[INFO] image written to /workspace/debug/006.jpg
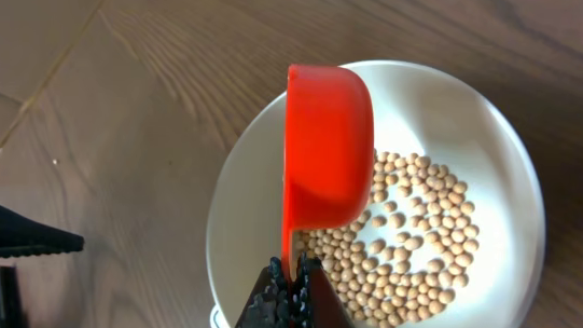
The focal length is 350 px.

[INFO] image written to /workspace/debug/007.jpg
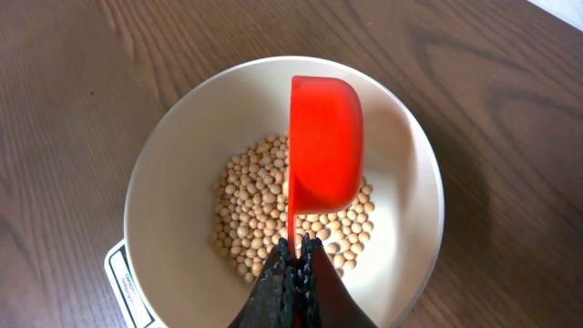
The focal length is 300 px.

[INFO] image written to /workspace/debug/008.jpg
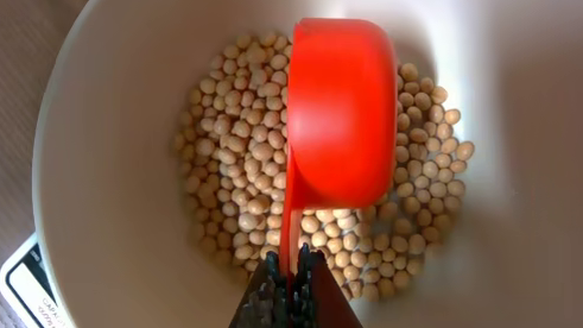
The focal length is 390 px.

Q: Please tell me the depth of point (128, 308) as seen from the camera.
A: 0.116 metres
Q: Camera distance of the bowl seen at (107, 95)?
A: 0.117 metres
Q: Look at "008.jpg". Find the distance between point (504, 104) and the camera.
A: 0.139 metres
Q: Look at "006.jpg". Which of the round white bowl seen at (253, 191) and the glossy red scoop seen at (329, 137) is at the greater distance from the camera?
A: The round white bowl
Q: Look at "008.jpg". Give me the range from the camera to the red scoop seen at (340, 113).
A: 0.099 metres
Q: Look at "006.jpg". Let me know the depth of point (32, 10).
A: 0.682 metres
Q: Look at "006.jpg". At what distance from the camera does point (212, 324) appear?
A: 0.294 metres
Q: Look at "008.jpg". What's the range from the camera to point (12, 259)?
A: 0.187 metres
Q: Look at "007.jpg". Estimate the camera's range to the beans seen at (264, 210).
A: 0.206 metres
